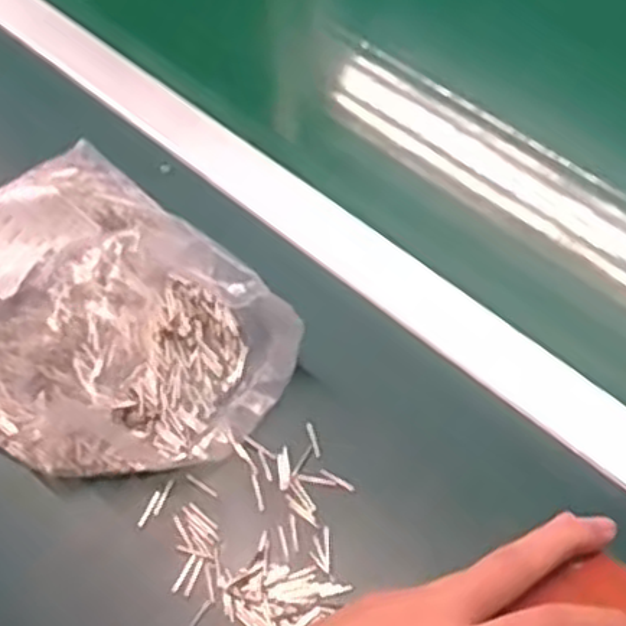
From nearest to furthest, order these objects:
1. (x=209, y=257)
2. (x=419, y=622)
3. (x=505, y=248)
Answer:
(x=419, y=622) < (x=209, y=257) < (x=505, y=248)

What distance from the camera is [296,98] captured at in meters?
1.467

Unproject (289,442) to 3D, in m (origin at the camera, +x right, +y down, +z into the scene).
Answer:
(-0.013, 0.071, 0.493)

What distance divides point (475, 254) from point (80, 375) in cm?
25.2

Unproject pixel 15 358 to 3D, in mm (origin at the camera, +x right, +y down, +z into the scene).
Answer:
(-171, 26, 519)

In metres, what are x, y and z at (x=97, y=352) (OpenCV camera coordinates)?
(-0.123, 0.023, 0.516)

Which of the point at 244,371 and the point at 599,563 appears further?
the point at 244,371

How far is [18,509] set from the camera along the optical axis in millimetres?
482

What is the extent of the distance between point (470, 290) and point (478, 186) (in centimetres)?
7.2

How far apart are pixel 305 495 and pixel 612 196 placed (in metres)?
0.290

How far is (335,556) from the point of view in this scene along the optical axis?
0.458 meters

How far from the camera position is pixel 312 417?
1.635 feet

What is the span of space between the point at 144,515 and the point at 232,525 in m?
0.047

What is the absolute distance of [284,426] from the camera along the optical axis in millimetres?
498

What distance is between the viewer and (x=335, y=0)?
4.377 ft

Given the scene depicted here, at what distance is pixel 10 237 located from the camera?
1.818 ft

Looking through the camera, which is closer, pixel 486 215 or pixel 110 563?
pixel 110 563

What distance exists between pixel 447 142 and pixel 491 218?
0.079m

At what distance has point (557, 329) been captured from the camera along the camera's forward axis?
0.570 meters

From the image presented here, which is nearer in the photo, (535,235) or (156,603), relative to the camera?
(156,603)

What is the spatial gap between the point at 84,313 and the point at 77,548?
0.445 feet

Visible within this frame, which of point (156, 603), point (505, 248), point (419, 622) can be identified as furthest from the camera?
point (505, 248)

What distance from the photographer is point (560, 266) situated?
0.565 metres
